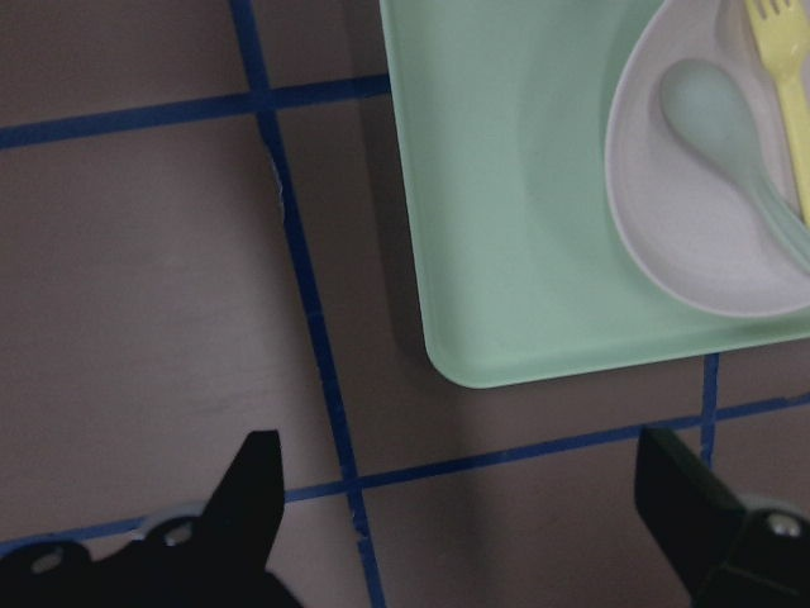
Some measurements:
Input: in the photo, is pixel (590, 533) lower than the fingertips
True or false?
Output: True.
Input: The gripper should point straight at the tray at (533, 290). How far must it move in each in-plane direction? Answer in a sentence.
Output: You'd go 5.2 cm to the right and 0.7 cm up.
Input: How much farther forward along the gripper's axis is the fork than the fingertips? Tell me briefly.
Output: Roughly 17.3 cm.
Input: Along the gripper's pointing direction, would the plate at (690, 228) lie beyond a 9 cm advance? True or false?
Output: true
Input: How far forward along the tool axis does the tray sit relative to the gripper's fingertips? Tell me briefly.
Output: 18.8 cm.
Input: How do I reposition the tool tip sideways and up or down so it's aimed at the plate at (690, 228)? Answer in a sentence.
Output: That's 14.2 cm to the right and 4.2 cm up.
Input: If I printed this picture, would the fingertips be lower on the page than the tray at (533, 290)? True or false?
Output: True.
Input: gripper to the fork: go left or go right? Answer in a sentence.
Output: That's right.
